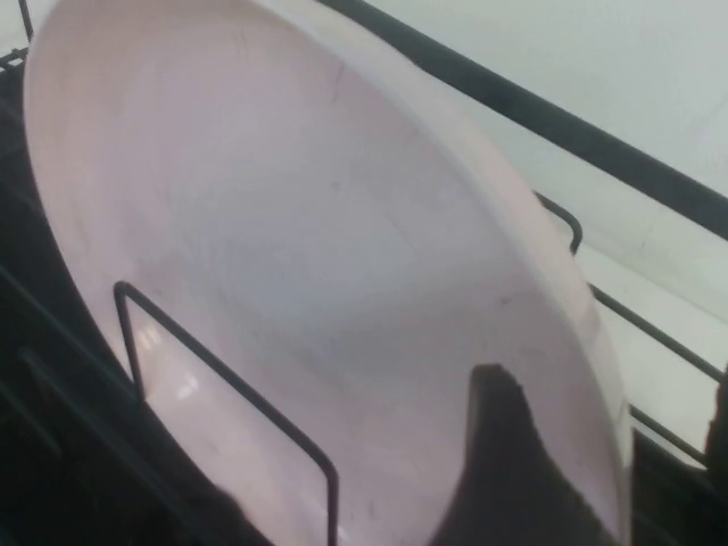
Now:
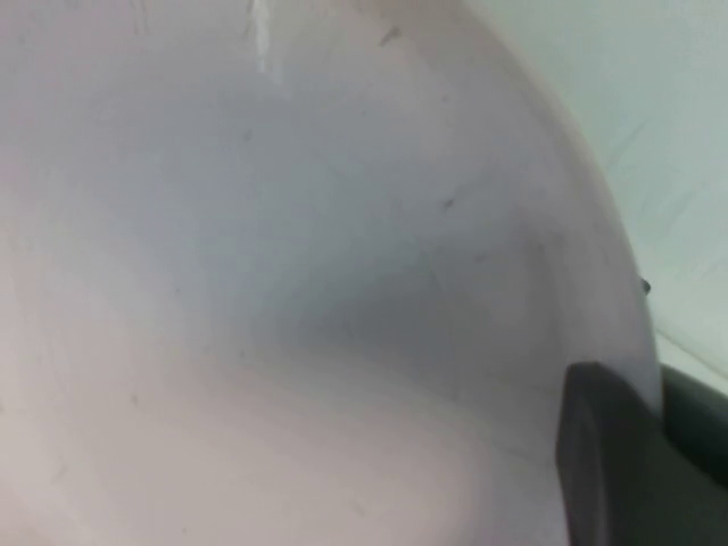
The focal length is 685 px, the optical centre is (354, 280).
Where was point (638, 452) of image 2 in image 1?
on the gripper
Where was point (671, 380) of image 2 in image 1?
on the gripper
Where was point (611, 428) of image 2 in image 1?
on the gripper
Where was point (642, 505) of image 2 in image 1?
on the gripper
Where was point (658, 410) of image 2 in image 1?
on the gripper
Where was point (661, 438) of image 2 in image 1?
on the gripper
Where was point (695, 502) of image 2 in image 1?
on the gripper
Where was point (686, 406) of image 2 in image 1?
on the gripper
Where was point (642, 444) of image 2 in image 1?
on the gripper
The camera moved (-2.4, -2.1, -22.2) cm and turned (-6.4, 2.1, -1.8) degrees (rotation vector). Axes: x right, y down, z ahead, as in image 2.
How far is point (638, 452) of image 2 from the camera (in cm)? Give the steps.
In image 1: it moves with the camera, so can't triangulate
Depth ≈ 8.3 cm
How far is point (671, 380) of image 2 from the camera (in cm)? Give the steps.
In image 1: it moves with the camera, so can't triangulate
Depth ≈ 10.4 cm
